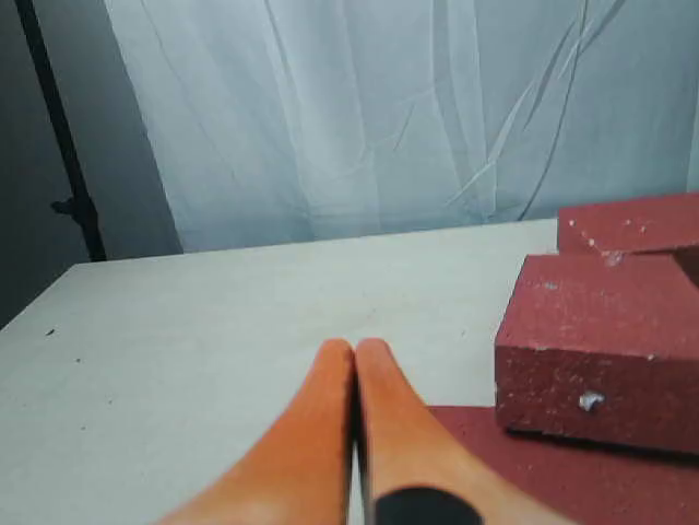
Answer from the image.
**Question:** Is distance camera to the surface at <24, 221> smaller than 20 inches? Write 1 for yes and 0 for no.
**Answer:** 0

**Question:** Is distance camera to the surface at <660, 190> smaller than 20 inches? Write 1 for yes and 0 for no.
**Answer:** 0

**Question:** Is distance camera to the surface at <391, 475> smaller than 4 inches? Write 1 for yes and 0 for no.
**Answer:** 1

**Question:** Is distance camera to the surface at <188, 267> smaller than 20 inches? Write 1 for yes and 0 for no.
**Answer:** 0

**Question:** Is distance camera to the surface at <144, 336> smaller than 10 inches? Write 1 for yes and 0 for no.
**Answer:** 0

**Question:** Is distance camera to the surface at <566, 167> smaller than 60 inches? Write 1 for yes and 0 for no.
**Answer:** 1

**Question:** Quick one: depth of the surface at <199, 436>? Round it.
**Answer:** 16 inches or so.

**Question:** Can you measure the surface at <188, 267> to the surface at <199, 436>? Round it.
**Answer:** Just about 12 inches.

